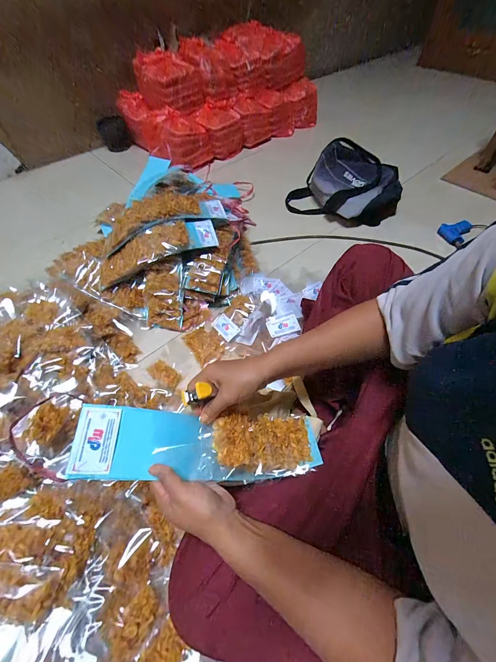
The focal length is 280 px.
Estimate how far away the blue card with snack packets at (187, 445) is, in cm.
34.5
